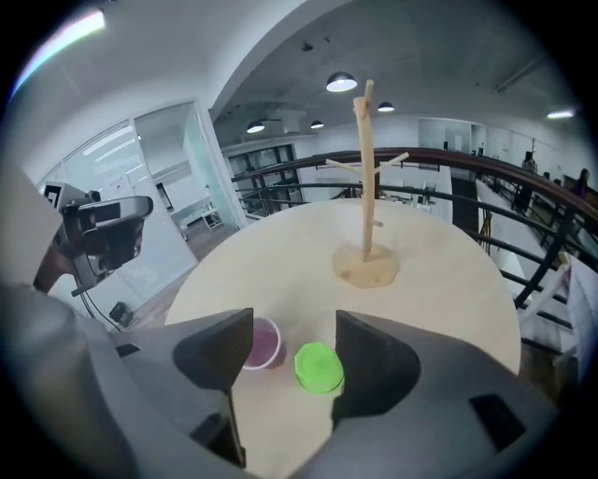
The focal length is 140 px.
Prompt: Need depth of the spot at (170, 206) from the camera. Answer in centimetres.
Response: 383.0

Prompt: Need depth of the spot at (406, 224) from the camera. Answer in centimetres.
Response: 42.4

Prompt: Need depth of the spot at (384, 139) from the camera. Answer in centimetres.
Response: 401.2

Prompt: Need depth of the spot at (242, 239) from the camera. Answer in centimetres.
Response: 61.1

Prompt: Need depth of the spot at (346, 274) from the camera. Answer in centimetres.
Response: 31.4

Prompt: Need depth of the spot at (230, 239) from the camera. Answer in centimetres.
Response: 63.6

